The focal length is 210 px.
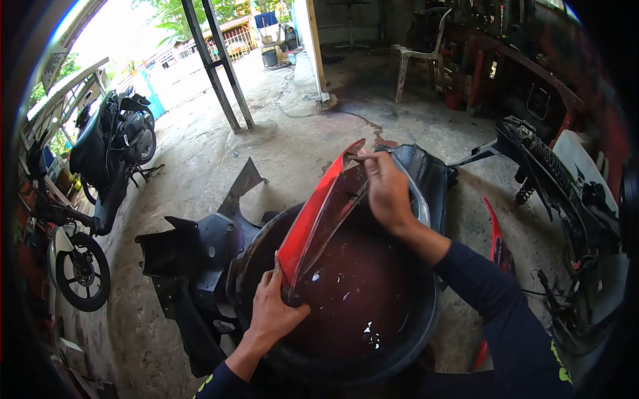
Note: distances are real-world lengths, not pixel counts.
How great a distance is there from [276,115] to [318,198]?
1359 millimetres

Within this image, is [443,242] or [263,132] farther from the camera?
[263,132]

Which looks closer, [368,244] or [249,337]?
[249,337]

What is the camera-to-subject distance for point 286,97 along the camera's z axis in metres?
1.697

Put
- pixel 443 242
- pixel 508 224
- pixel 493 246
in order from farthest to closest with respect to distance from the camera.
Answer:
pixel 508 224
pixel 493 246
pixel 443 242

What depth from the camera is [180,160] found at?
1.335 metres

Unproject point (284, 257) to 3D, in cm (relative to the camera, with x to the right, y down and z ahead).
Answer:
(-6.9, 9.2, 35.0)

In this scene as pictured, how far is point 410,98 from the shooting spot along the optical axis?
1.429 meters

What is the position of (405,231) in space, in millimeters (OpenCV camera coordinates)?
(124, 38, 291)

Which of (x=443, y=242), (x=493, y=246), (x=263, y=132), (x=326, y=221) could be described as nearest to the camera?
(x=443, y=242)

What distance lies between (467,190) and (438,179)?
8.57 inches

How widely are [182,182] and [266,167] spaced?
676mm

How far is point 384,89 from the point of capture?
1475 millimetres

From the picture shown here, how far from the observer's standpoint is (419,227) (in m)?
0.286

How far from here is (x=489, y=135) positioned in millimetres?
1022

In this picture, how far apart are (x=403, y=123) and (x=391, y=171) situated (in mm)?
1093

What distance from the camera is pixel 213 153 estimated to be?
1.276 m

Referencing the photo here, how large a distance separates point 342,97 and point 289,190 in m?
0.998

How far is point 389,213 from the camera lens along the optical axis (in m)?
0.292

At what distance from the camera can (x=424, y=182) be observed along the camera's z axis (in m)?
0.762

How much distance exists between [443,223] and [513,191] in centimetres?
62.2

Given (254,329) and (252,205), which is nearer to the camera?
(254,329)

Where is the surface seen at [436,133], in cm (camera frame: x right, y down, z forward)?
(72.1, -46.1, 109.7)
